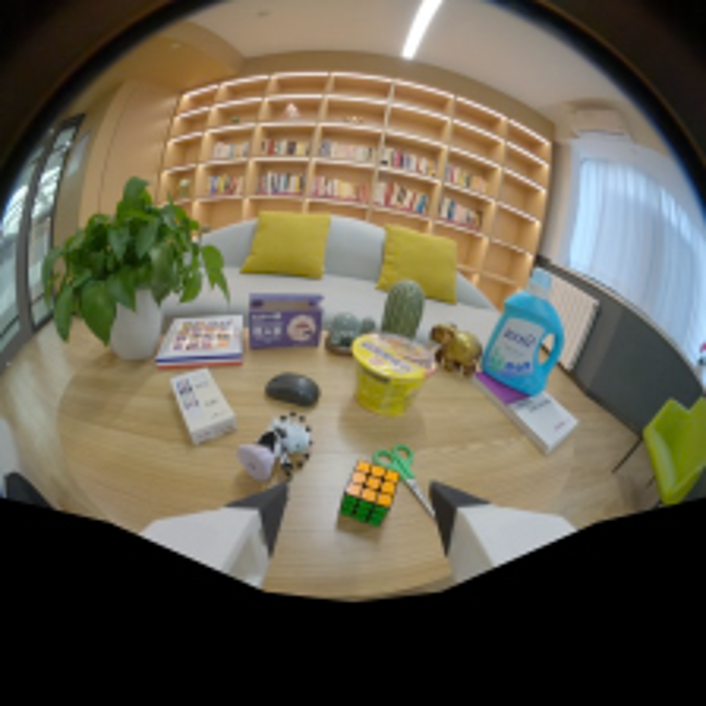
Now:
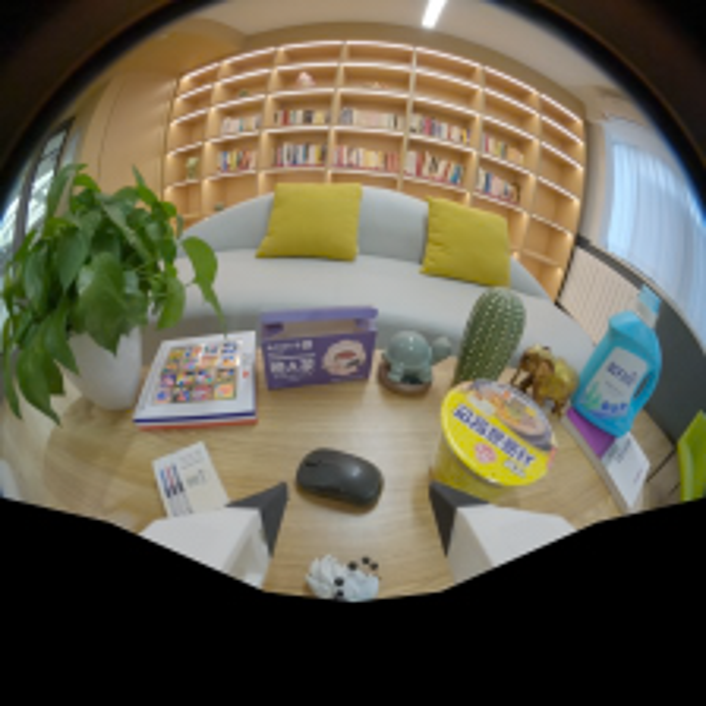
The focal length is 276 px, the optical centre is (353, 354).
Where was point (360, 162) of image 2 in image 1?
[335, 192]
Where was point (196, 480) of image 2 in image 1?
[202, 386]
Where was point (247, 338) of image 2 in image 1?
[237, 319]
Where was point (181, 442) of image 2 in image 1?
[189, 374]
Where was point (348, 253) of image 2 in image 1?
[315, 272]
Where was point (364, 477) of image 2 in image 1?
[306, 386]
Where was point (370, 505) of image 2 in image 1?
[311, 406]
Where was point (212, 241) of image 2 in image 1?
hidden
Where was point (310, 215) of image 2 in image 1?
[286, 239]
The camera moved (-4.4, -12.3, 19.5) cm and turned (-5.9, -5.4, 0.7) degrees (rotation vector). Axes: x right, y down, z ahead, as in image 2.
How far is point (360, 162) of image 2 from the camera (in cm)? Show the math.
Match in image 1: (335, 192)
Lens distortion: too large to triangulate
Depth: about 180.4 cm
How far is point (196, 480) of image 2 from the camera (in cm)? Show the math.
Match in image 1: (202, 386)
Lens distortion: too large to triangulate
Depth: about 23.7 cm
